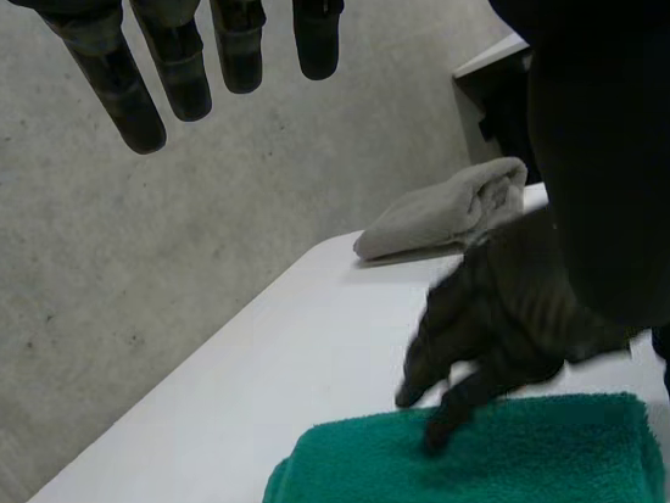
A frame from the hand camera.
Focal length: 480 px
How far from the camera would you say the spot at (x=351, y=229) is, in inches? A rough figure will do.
44 in.

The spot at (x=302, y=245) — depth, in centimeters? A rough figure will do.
99 cm.

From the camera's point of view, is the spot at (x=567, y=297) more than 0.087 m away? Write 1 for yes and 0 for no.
1

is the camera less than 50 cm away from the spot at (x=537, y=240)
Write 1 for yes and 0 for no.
1

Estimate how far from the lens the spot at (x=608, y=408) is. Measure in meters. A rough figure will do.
0.26 m.

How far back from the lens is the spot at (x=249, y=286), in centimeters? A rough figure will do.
87 cm.

